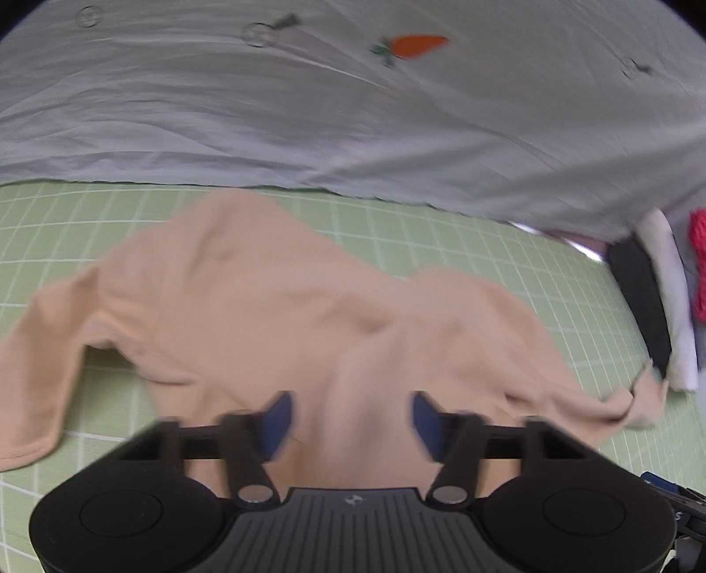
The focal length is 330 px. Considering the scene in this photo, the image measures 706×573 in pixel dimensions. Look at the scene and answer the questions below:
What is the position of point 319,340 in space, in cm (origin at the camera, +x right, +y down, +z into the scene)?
(-2.3, 1.4, 24.0)

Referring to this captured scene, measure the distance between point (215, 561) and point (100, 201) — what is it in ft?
1.137

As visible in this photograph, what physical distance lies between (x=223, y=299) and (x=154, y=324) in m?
0.057

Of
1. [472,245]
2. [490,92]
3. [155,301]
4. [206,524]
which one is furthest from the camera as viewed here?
[472,245]

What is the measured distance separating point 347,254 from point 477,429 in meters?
0.230

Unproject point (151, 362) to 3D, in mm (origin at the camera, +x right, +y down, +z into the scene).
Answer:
(-129, 27, 183)

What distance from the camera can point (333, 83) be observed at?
260 millimetres

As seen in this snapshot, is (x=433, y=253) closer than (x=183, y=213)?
No

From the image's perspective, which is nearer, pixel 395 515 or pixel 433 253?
pixel 395 515

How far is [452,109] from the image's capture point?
299mm

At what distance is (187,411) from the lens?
0.592 feet

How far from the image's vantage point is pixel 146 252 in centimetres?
23.3

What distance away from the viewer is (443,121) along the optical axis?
0.312 metres

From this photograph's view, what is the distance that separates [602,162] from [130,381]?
597 mm

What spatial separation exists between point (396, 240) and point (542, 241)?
0.289 metres

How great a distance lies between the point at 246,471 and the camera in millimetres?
68

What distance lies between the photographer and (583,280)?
44.4 centimetres

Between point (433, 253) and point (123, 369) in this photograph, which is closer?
point (123, 369)

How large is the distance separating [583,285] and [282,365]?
48.2 cm

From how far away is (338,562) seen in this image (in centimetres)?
4.3

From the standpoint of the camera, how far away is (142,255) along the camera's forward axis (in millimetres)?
231

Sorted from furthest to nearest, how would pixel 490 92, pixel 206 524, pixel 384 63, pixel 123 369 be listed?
pixel 490 92, pixel 384 63, pixel 123 369, pixel 206 524

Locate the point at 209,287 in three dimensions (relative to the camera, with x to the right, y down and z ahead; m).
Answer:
(-0.110, -0.025, 0.237)
